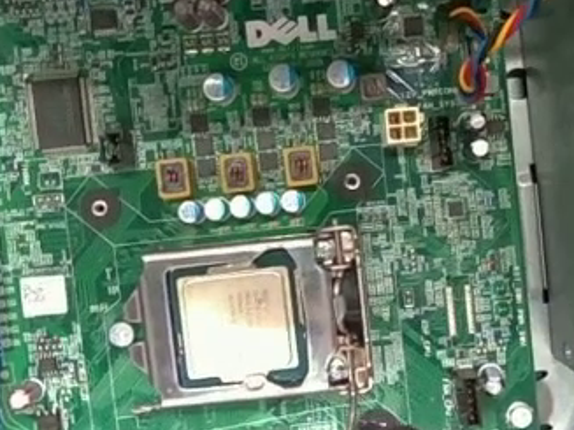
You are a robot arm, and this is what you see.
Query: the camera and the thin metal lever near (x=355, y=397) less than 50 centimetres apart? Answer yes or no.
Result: Yes
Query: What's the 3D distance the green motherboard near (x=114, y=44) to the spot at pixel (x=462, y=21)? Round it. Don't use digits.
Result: Ten centimetres
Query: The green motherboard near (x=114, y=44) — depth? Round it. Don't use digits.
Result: Twenty-one centimetres
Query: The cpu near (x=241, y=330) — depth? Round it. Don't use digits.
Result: Twenty centimetres
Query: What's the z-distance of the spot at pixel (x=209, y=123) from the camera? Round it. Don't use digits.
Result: Twenty-one centimetres
